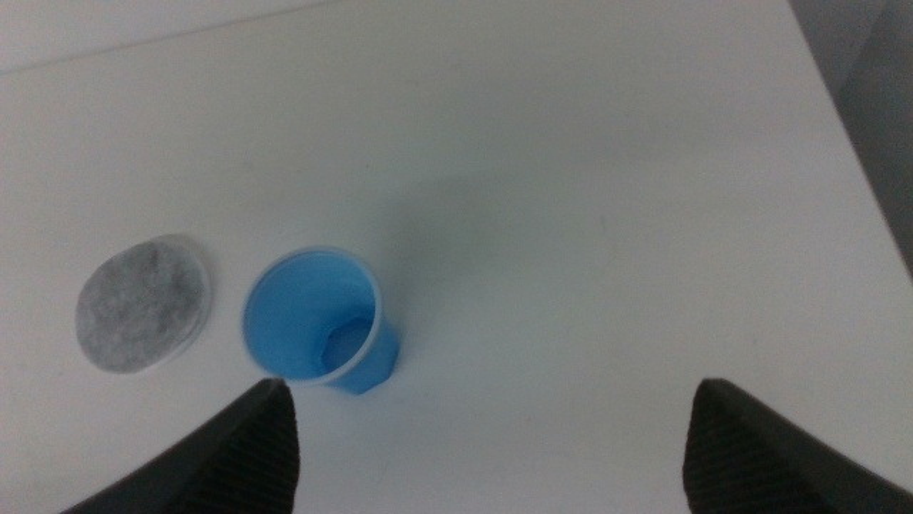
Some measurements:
[INFO] estimated depth of the cup @ <321, 321>: 36.5 centimeters
[INFO] estimated width of the mat @ <143, 307>: 9.1 centimeters
